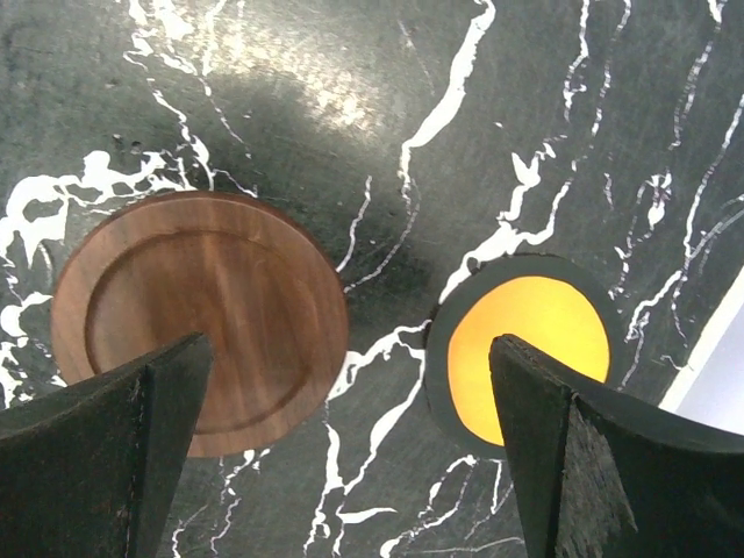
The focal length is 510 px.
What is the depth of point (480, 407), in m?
0.195
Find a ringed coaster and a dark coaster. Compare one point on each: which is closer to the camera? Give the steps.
Ringed coaster: pixel (530, 297), depth ≈ 18.5 cm
Dark coaster: pixel (199, 262), depth ≈ 15.2 cm
Compare the depths: 15.2 < 18.5
Closer to the camera: dark coaster
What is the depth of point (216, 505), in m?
0.186
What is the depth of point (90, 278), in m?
0.145
